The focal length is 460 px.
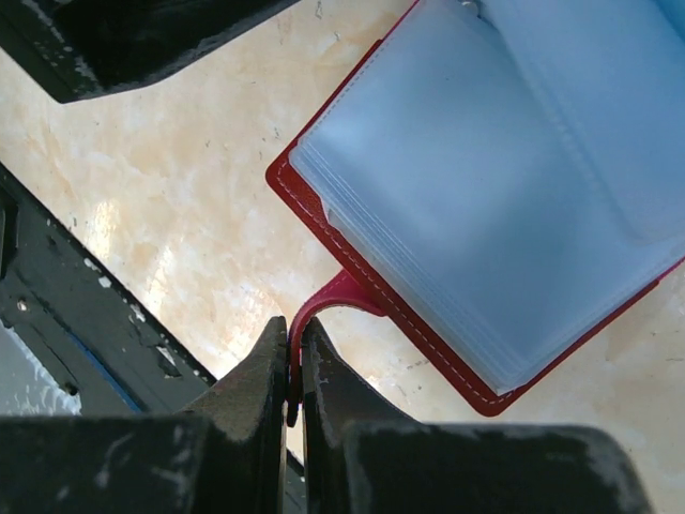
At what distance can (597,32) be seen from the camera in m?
0.100

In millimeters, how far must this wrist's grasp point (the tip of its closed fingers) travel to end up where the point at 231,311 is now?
83

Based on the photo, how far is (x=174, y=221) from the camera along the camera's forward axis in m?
0.227

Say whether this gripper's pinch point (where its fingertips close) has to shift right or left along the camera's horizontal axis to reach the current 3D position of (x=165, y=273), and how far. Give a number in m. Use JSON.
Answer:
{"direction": "left", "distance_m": 0.080}

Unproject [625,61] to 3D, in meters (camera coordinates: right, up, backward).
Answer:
(0.058, 0.040, -0.099)

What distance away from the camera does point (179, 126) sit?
0.210 m

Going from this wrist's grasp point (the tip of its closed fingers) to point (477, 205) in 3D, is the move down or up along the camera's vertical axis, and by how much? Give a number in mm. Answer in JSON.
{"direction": "up", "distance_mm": 35}

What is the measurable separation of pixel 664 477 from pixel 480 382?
6.6 centimetres

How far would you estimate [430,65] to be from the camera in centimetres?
12.8

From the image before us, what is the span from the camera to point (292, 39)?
0.562 ft

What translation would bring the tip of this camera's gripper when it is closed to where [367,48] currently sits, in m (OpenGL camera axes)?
(0.023, 0.092, -0.010)

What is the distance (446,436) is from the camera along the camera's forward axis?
34 millimetres

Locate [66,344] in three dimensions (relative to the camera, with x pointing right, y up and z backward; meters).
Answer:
(-0.188, -0.059, -0.300)

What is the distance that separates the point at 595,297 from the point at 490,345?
0.093 ft

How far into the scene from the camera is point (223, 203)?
0.682ft

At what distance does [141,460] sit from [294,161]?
0.121 metres

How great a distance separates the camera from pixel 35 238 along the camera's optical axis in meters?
0.300

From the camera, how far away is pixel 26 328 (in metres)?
0.324

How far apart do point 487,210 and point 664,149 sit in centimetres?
3.9

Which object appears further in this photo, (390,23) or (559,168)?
(390,23)

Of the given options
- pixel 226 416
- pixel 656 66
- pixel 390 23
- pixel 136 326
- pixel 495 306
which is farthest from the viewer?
pixel 136 326

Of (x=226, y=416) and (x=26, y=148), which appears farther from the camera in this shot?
(x=26, y=148)

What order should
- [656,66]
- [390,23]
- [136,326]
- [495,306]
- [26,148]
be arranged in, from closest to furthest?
[656,66] → [495,306] → [390,23] → [136,326] → [26,148]

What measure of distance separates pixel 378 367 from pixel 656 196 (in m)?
0.114

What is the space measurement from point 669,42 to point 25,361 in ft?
1.373

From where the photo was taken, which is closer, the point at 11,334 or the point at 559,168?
the point at 559,168

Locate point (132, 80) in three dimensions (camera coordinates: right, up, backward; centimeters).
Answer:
(-4.0, 3.4, -8.5)
